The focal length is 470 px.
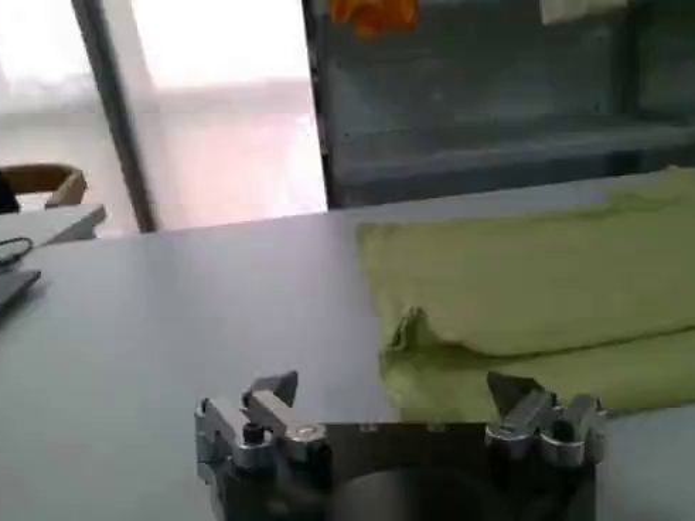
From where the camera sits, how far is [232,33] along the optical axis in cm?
151.5

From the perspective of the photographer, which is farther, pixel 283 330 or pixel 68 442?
pixel 283 330

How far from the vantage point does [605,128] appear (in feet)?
3.980

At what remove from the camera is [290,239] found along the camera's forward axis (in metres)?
0.502

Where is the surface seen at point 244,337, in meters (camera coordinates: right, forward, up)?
(-0.071, 0.326, -0.054)

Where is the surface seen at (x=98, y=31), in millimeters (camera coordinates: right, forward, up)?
(-791, 1514, 726)

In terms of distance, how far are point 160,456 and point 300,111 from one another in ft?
4.895

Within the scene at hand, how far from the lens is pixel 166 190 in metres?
1.713

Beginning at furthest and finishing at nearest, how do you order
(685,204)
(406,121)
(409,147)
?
(406,121) > (409,147) > (685,204)

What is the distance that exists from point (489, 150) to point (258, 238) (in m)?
0.779

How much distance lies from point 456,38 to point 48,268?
1.226m

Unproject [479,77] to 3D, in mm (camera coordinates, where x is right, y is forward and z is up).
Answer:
(392, 1379, 545)

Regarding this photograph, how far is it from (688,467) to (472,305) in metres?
0.160

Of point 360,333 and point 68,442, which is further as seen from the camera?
point 360,333

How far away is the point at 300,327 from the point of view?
329 mm

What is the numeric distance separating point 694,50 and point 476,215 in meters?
1.359

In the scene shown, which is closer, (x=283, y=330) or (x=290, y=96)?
(x=283, y=330)

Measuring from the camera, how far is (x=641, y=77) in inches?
54.25

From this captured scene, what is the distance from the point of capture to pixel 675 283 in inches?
12.61

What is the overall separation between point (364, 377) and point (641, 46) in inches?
61.00

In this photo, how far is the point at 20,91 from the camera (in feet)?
5.220

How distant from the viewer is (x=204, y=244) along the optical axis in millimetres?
518

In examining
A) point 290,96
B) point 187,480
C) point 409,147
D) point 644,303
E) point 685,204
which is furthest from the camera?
point 290,96
